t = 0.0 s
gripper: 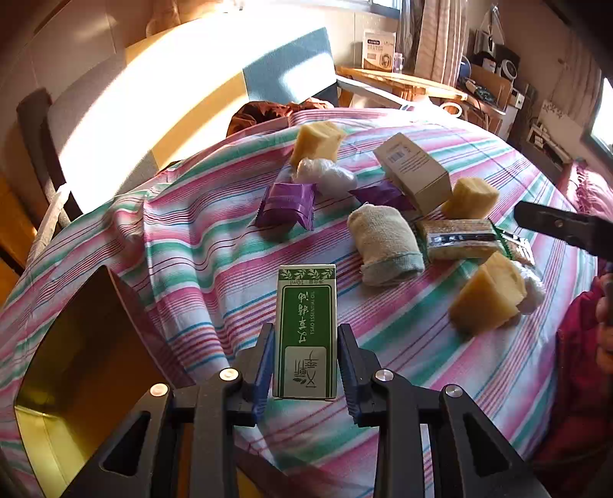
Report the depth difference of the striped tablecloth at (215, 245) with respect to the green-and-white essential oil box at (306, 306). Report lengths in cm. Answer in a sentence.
The depth of the striped tablecloth at (215, 245) minus the depth of the green-and-white essential oil box at (306, 306) comes out to 11.0 centimeters.

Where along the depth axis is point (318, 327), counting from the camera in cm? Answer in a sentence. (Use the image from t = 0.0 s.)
The camera is separated from point (318, 327) by 11.3 centimeters.

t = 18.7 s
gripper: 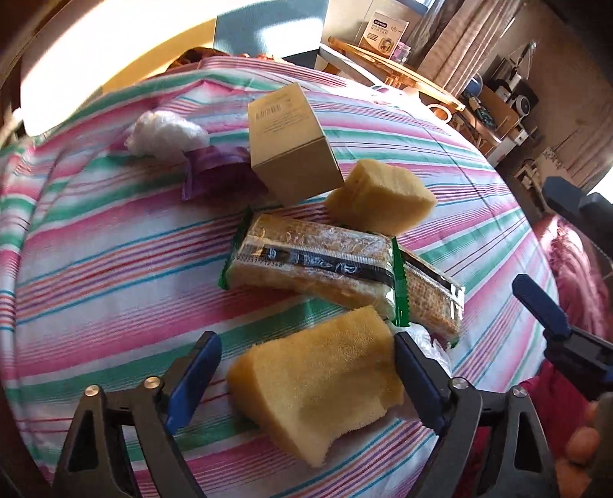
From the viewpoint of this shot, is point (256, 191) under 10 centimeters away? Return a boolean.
false

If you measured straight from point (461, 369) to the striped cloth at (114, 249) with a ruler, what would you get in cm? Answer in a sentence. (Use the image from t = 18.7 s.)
The actual distance between point (461, 369) and the striped cloth at (114, 249) is close to 28.6 centimeters.

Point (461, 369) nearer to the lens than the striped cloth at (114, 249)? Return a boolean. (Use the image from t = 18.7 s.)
false

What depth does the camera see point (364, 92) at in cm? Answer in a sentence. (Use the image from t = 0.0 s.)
Point (364, 92) has a depth from the camera of 66.3 centimeters.

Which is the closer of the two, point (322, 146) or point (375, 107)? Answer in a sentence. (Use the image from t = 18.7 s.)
Comparing point (322, 146) with point (375, 107), the nearer to the camera is point (322, 146).

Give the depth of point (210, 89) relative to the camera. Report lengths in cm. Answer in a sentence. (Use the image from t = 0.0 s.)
The z-distance from the camera to point (210, 89) is 57.6 centimeters.

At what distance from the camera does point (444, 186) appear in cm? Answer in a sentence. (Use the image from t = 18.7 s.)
The z-distance from the camera to point (444, 186) is 27.6 centimeters.

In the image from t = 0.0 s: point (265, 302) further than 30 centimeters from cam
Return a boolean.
false

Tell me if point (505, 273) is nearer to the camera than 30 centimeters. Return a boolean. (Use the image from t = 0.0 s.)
true

